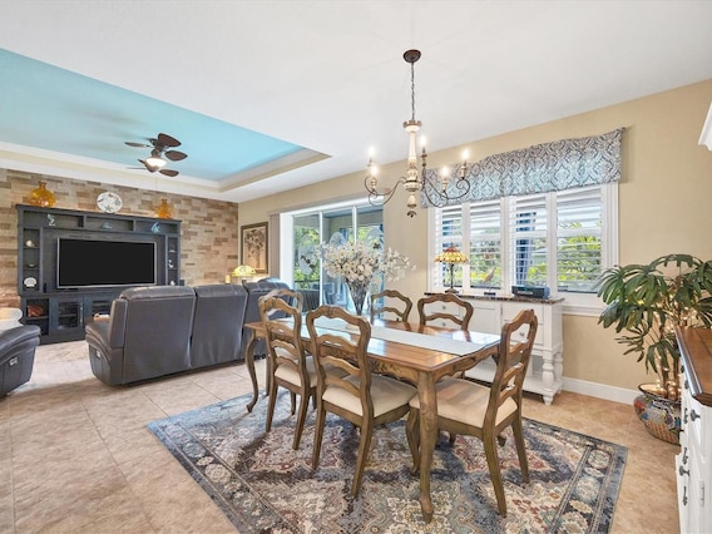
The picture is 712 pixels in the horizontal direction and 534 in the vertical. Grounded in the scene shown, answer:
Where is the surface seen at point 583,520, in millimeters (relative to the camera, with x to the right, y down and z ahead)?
(1092, 1220, 1692)

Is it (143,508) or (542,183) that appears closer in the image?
(143,508)

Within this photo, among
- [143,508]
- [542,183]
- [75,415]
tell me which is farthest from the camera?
[542,183]

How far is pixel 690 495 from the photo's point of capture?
134 centimetres

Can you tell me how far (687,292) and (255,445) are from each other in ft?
10.0

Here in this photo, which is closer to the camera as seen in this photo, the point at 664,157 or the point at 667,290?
the point at 667,290

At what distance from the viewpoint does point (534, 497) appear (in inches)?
73.0

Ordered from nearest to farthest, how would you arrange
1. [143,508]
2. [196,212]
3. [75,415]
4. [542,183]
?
[143,508], [75,415], [542,183], [196,212]

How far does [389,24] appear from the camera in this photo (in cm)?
212

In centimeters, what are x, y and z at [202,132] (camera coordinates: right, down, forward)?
(-195, -171, 440)

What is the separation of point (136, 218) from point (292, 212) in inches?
111

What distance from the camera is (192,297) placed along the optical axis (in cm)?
359

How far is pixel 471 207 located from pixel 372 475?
2993 millimetres

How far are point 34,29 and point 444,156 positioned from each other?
3.72 m

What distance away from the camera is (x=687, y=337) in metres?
1.76

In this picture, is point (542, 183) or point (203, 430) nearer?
point (203, 430)

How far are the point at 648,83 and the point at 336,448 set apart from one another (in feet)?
11.9

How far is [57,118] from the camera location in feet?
12.9

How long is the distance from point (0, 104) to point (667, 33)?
5.79 metres

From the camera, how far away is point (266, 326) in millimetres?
2436

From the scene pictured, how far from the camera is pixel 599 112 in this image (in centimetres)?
319

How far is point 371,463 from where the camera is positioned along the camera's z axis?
214 centimetres

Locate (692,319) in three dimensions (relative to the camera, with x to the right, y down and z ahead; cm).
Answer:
(247, 38, 260)
